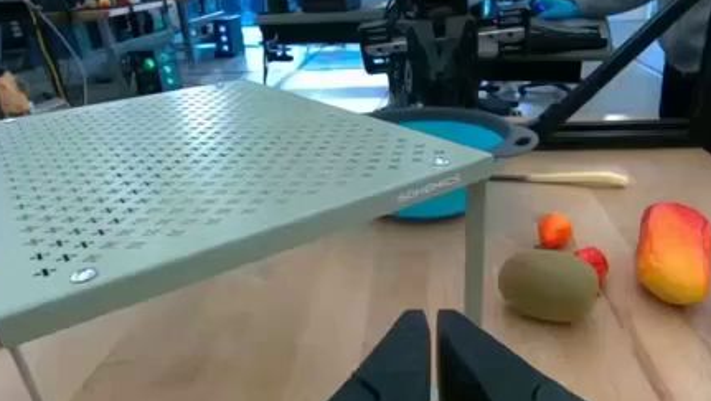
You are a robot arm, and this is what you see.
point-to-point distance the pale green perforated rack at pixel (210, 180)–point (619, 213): 44.7 cm
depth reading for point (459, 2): 57.4 cm
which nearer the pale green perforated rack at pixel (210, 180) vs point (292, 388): The pale green perforated rack at pixel (210, 180)
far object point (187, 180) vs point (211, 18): Point (211, 18)
